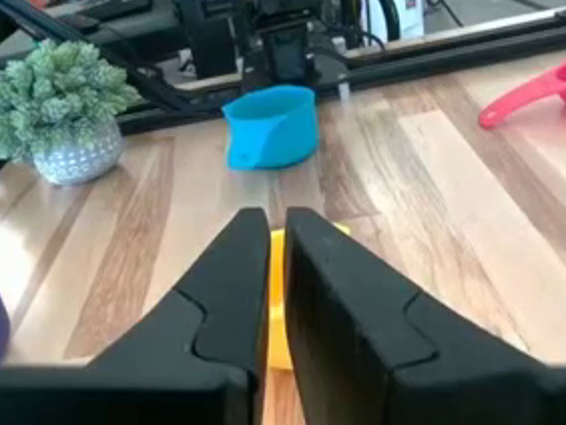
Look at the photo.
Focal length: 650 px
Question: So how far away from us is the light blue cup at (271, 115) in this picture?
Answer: 63.7 cm

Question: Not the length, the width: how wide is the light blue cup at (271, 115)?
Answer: 7.9 cm

